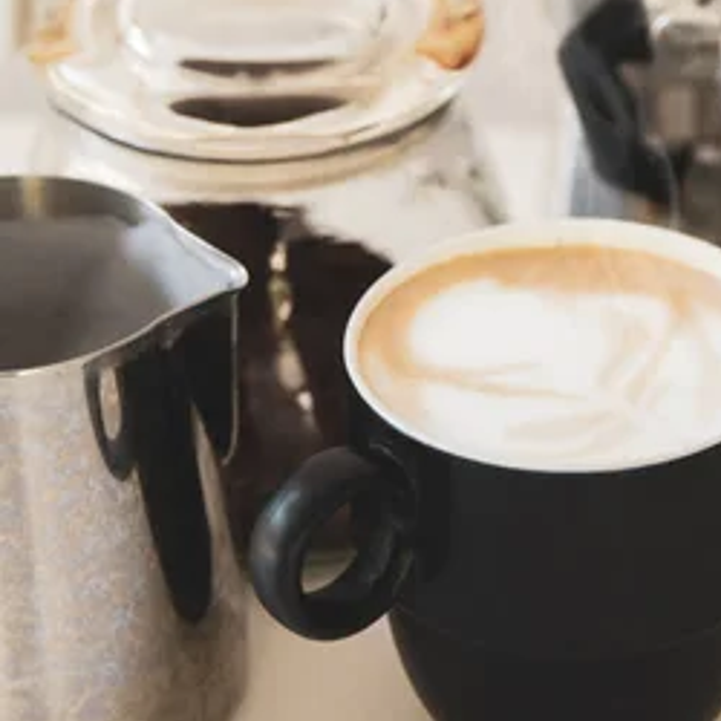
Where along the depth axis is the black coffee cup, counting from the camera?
Roughly 0.713m

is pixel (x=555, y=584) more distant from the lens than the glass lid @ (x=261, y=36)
No

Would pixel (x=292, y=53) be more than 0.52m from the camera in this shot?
Yes

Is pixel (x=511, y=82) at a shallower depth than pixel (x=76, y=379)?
No

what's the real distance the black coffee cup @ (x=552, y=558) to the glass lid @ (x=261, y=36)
Roughly 0.167m

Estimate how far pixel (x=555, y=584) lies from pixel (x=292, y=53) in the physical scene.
Roughly 0.160m

